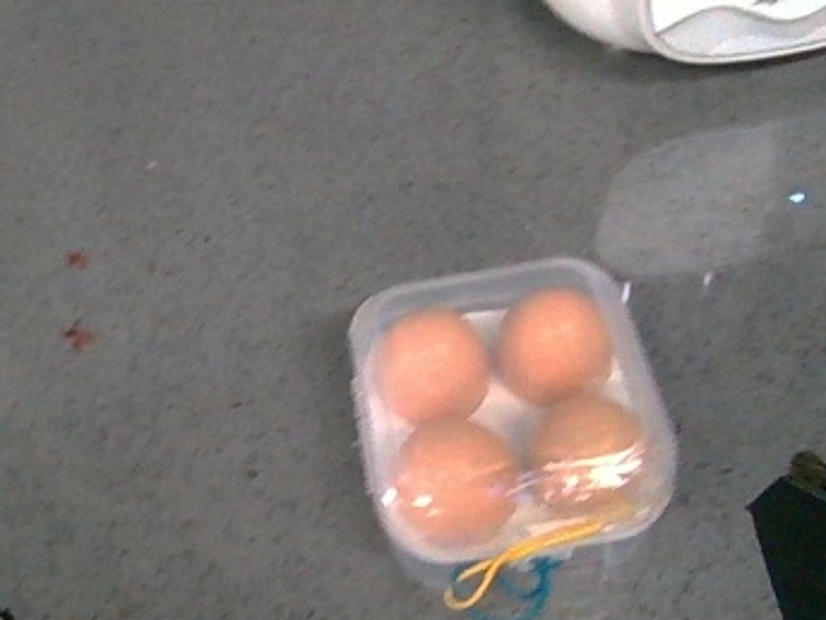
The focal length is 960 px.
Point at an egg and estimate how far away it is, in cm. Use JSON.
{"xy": [553, 342], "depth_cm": 33.8}
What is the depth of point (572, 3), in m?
0.481
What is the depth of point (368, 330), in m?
0.352
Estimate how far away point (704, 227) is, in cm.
43.2
